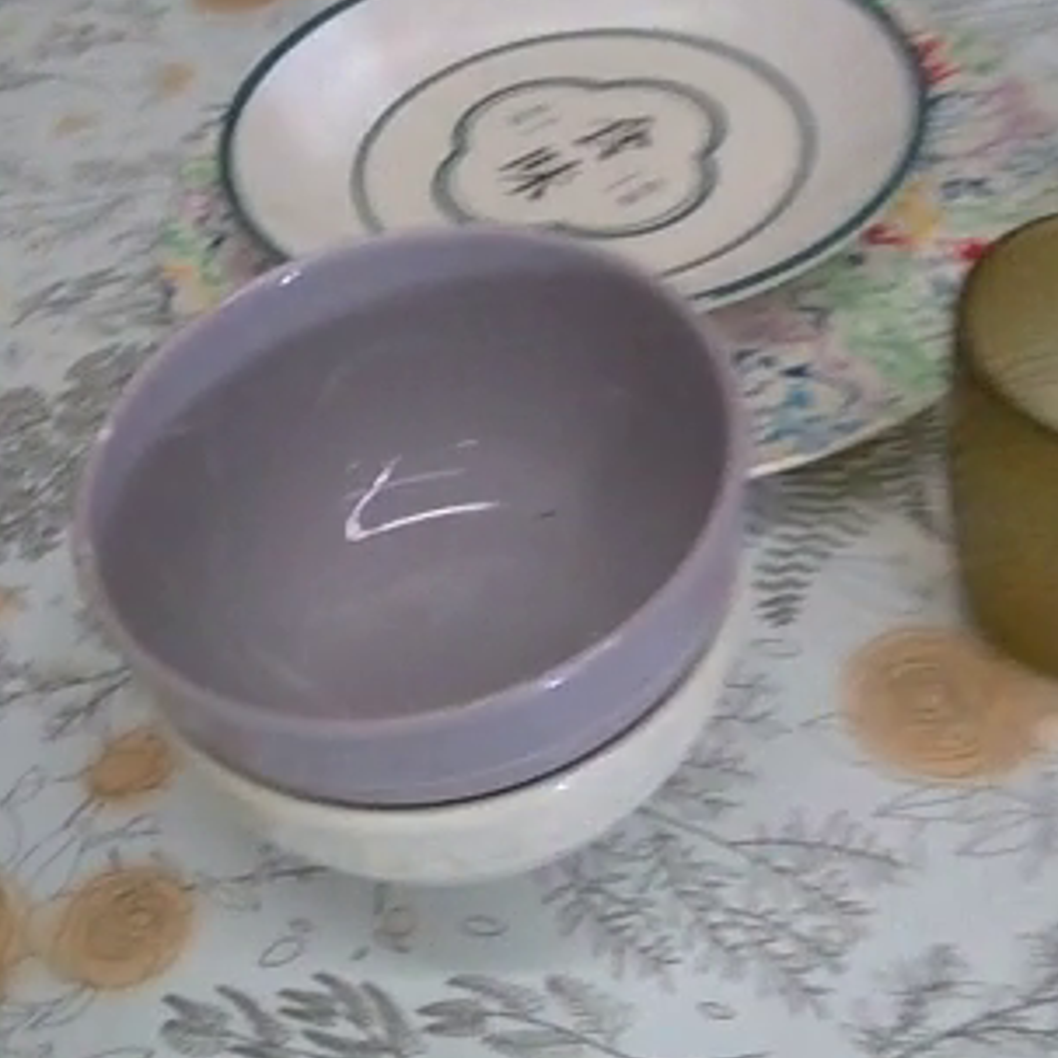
Left/right direction to push the lavender bowl at column 410, row 508 to the floral plate at column 839, row 350: right.
The lavender bowl at column 410, row 508, compared to the white plate at column 700, row 106, appears on the left side in the image.
the white plate at column 700, row 106 is the destination; in depth from the camera, the lavender bowl at column 410, row 508 goes farther
The way the white plate at column 700, row 106 must go, vertically in the frame, to land at the floral plate at column 839, row 350 is down.
Sliding the white plate at column 700, row 106 over to the lavender bowl at column 410, row 508 would move it in the image in this vertical direction: down.
